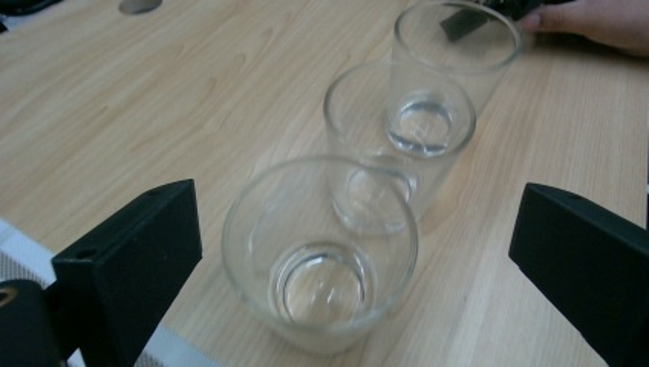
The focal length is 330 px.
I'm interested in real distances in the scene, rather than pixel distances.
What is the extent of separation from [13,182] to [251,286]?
0.684 ft

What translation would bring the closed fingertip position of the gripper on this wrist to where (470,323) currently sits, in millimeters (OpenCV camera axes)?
(72, 71, 72)

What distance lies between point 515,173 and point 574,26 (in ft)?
0.532

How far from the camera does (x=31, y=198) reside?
237 mm

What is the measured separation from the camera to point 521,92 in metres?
0.291

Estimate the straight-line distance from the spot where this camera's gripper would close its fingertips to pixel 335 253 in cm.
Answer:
9.9

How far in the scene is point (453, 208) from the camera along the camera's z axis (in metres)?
0.226

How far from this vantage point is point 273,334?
0.603 feet

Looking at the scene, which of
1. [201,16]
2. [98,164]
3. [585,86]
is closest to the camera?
[98,164]

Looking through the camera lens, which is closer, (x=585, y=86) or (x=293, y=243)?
(x=293, y=243)

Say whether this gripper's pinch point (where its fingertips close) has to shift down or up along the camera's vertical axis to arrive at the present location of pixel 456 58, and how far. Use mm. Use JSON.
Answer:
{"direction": "up", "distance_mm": 100}

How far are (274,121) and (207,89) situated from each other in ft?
0.252

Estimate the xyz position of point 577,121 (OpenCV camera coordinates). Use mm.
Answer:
(208, -51, 271)

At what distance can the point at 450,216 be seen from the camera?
224 millimetres

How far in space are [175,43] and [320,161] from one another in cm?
27.0

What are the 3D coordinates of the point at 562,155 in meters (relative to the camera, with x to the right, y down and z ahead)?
(0.181, -0.022, 0.251)

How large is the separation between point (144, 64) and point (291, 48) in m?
0.144

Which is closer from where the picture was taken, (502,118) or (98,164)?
(98,164)

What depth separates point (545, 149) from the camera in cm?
25.5

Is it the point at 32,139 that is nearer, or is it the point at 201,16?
the point at 32,139

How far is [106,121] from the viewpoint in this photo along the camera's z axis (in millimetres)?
279

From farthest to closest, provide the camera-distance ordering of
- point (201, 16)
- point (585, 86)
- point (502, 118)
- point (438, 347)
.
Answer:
point (201, 16) > point (585, 86) > point (502, 118) > point (438, 347)

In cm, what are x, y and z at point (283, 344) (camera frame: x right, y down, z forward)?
(-2.2, 8.8, 18.1)

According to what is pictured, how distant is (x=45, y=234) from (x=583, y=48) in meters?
0.483

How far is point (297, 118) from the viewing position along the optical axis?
27.7 cm

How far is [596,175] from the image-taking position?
24.1 cm

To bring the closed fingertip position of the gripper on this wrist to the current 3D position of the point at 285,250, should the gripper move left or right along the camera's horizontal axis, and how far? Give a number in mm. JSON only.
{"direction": "left", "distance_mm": 34}
